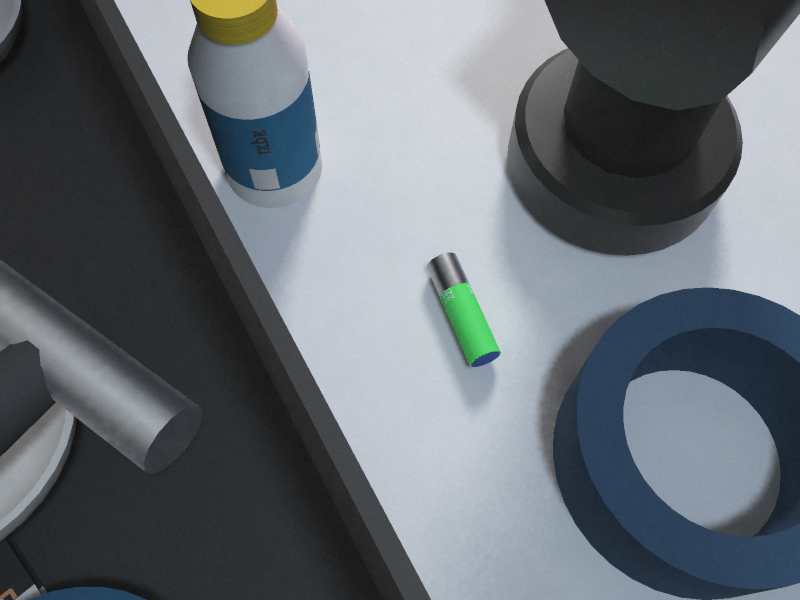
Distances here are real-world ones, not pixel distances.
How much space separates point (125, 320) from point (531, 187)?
18.7cm

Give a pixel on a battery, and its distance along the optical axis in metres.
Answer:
[463, 310], 0.343 metres

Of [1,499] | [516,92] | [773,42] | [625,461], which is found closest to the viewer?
[773,42]

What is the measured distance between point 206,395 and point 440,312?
0.106m

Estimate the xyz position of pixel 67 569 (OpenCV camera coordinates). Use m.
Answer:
(-0.127, 0.103, 0.310)

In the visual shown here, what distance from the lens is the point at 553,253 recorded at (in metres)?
0.371

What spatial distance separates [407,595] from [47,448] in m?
0.213

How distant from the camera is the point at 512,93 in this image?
1.339 feet

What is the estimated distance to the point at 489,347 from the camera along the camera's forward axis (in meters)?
0.337

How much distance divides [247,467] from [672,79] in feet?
0.704

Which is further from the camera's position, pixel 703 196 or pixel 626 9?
pixel 703 196

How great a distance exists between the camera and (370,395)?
1.124 ft

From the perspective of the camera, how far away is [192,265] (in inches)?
14.33

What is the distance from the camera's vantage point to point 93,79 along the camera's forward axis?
1.334 feet

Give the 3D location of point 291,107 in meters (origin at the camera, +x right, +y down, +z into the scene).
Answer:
(-0.043, -0.077, 0.323)

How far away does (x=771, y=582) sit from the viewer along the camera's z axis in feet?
0.876

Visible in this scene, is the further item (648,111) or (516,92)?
(516,92)

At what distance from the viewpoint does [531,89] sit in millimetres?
366
